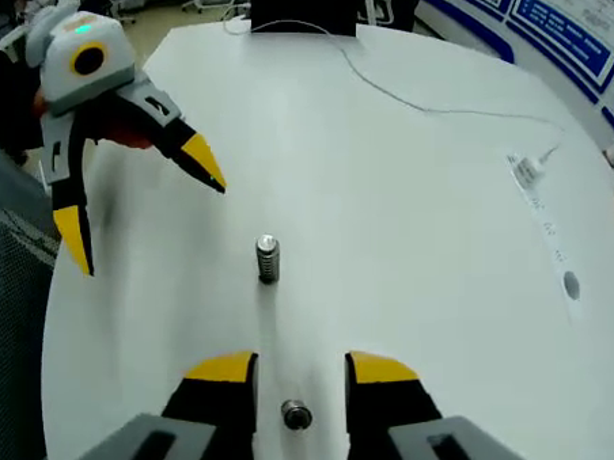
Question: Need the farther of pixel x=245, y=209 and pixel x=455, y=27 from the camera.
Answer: Pixel x=455, y=27 sits farther back.

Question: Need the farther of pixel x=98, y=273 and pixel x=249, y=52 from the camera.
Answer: Pixel x=249, y=52 sits farther back.

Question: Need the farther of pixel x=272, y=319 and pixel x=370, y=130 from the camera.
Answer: Pixel x=370, y=130 sits farther back.

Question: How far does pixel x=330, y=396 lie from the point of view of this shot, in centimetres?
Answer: It's 18.5 centimeters away.

